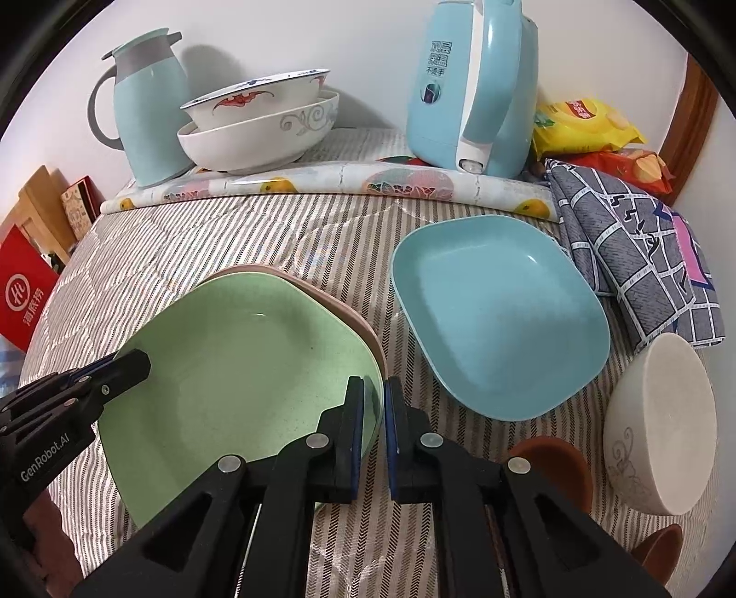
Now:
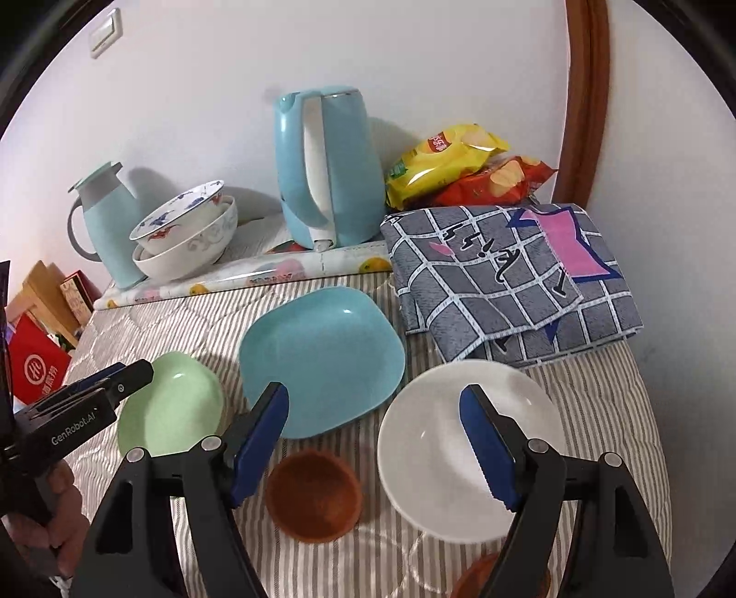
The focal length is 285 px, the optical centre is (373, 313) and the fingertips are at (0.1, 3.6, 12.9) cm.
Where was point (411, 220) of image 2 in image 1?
[584, 173]
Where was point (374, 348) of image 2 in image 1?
[570, 306]
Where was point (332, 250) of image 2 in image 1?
[485, 175]
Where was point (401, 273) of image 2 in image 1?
[581, 225]
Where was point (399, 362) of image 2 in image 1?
[603, 328]
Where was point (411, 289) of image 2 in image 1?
[601, 245]
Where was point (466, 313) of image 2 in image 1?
[663, 286]
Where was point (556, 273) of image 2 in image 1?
[681, 270]
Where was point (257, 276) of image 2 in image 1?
[381, 181]
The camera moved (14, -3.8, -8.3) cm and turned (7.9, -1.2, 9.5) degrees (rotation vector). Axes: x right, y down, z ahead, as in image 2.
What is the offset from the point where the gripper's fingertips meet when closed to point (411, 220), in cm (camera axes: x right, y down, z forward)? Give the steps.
Same point in image 1: (584, 173)
Lens distortion: too large to triangulate
Depth by eye: about 28.4 cm
Right of the camera: about 3.9 cm
Down from the camera: about -9.8 cm
From the fingertips = (right, down, depth) - fingertips = (3.9, -9.8, 28.4) - (0.1, 3.6, 12.9) = (3.8, -13.4, 15.5) cm
Between the fingers? no
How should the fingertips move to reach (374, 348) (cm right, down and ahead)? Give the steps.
Same point in image 1: (570, 306)
Lens distortion: too large to triangulate
Depth by eye: about 25.6 cm
Right of the camera = (x - centre x) * depth / focal length = (374 - 373) * 25.6 / 285 = 0.1 cm
Down from the camera = (y - centre y) * depth / focal length = (348 - 313) * 25.6 / 285 = 3.1 cm
From the fingertips = (right, down, depth) - fingertips = (0.1, 3.1, 25.6) - (0.1, 3.6, 12.9) = (0.0, -0.5, 12.7) cm
Between the fingers? no
